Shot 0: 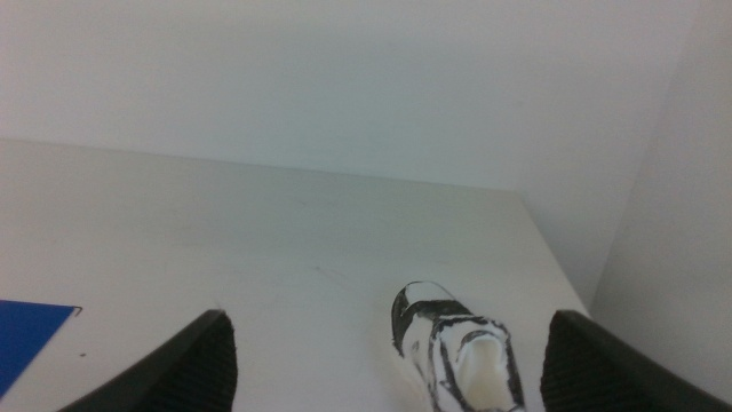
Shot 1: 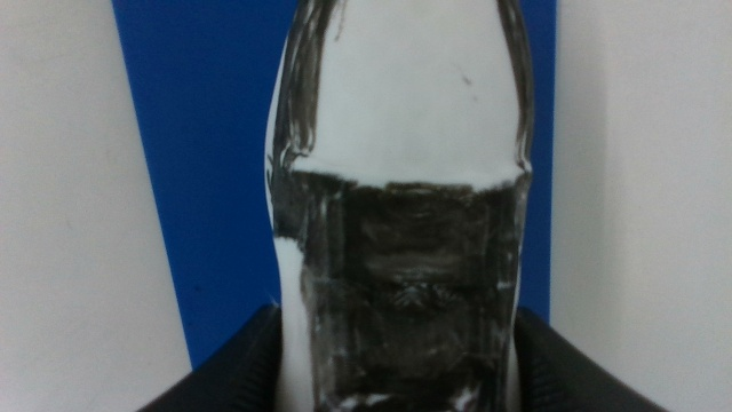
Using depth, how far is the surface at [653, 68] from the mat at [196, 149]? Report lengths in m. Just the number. 0.133
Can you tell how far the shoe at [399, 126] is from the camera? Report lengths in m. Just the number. 0.084
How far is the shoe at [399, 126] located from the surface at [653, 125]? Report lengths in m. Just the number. 0.107
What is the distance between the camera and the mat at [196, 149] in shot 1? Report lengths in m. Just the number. 0.147
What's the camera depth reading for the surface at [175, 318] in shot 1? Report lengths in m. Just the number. 0.159
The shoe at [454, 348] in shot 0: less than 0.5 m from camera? yes
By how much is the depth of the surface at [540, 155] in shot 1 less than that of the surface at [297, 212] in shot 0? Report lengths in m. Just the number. 0.403
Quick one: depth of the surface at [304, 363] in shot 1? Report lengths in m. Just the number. 0.087
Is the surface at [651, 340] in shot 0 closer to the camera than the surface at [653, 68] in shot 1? no
